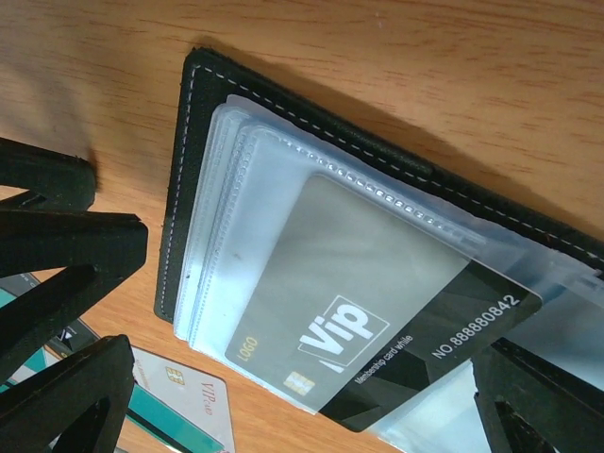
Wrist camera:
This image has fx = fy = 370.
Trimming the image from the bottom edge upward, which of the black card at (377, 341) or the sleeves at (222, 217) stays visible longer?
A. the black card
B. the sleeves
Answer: B
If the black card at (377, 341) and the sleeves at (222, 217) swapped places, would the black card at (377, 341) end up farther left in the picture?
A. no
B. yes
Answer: B
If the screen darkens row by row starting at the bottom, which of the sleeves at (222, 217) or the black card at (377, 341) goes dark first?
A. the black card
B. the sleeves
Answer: A
